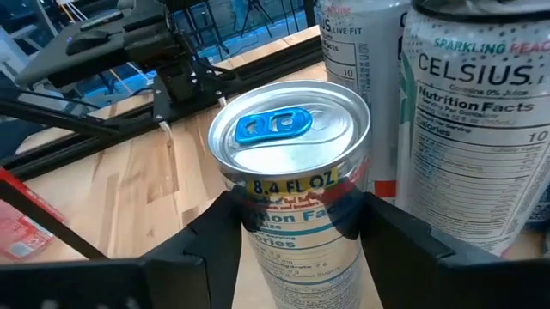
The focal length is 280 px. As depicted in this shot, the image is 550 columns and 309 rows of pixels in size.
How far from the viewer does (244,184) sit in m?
0.079

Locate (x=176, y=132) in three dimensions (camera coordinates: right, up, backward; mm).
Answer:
(-172, 36, -460)

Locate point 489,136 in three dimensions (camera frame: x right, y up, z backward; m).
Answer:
(0.065, 0.006, -0.085)

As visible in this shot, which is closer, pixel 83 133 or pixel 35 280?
pixel 35 280

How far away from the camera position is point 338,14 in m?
0.123

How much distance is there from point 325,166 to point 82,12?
3166mm

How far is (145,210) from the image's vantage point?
1.115 feet

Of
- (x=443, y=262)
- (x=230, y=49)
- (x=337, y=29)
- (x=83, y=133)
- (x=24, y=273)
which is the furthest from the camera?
(x=230, y=49)

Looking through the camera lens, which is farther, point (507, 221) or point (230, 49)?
point (230, 49)

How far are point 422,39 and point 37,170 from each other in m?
0.590

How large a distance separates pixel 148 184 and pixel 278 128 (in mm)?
345

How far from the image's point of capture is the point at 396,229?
75 millimetres

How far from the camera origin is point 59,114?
1.422 feet

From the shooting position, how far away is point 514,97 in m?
0.076

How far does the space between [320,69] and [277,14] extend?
9.896ft

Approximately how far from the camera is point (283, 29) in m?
3.065

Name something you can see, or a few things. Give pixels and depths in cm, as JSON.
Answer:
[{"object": "tall cans", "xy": [481, 112], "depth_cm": 8.2}]

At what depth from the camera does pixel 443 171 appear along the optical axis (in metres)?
0.103
